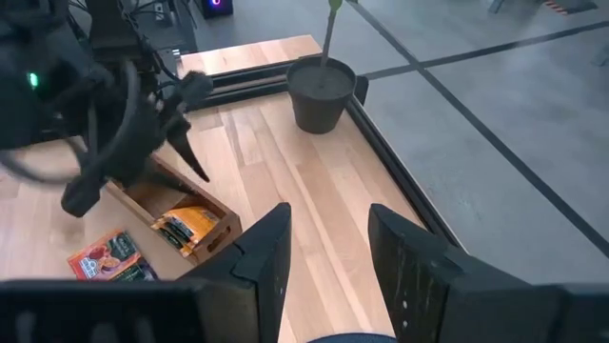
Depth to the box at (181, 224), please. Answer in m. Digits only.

0.393

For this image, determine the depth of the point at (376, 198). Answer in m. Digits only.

0.498

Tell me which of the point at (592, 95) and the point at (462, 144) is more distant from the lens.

point at (592, 95)

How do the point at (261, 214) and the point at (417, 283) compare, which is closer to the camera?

point at (417, 283)

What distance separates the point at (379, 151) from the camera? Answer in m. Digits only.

0.547

